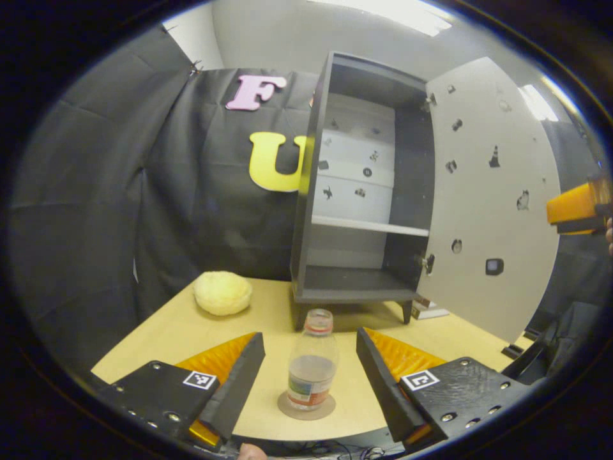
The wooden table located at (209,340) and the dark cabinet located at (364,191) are 75.0 centimetres apart.
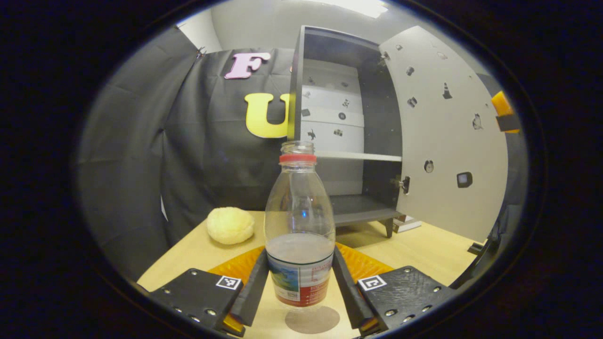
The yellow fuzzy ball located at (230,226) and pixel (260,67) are 104.5 centimetres apart.
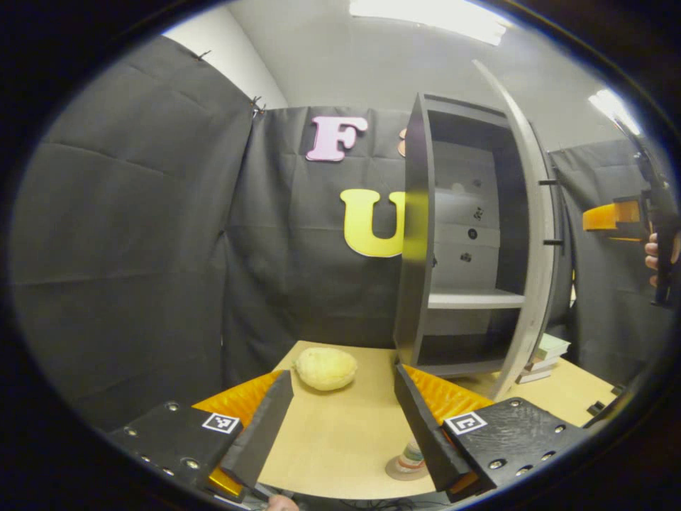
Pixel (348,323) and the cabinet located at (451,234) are 55.9 centimetres apart.
